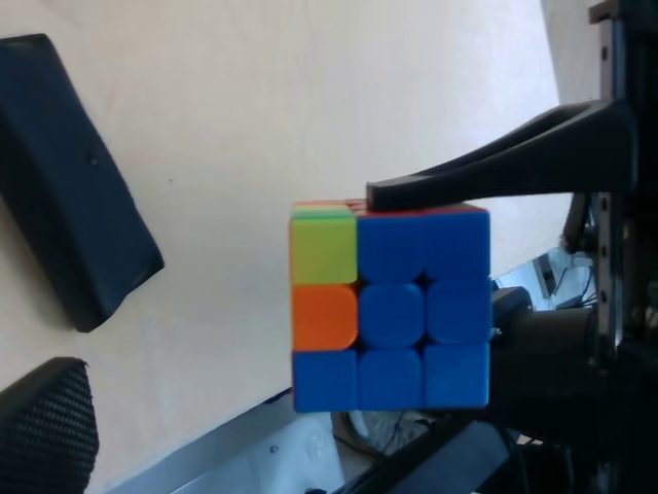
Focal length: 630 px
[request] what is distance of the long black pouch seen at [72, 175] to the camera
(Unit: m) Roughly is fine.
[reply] ~0.36 metres
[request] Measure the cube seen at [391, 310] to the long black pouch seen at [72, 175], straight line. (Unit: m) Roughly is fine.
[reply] ~0.27 metres
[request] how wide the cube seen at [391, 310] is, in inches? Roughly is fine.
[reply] ~2 inches
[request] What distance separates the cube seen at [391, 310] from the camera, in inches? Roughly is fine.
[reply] ~6 inches
